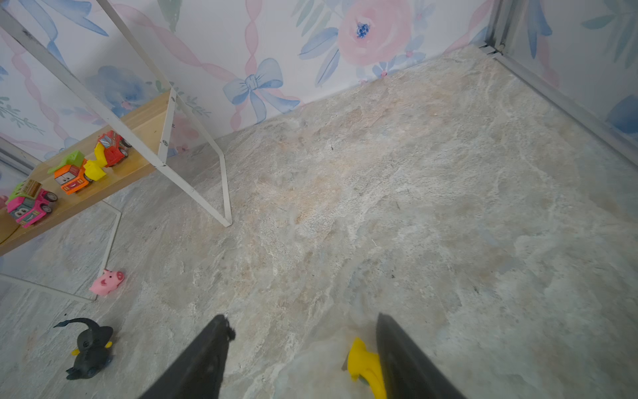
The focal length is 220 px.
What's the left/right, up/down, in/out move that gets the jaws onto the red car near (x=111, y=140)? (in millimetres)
Left: 241 mm, up: 21 mm, forward: 231 mm
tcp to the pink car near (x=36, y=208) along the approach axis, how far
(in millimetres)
180 mm
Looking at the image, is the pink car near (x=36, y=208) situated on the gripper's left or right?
Left
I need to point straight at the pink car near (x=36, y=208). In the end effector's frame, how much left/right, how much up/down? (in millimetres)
Left: 320 mm, down: 44 mm
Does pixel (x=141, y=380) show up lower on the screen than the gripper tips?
Yes
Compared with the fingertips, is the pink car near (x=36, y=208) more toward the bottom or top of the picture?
Top
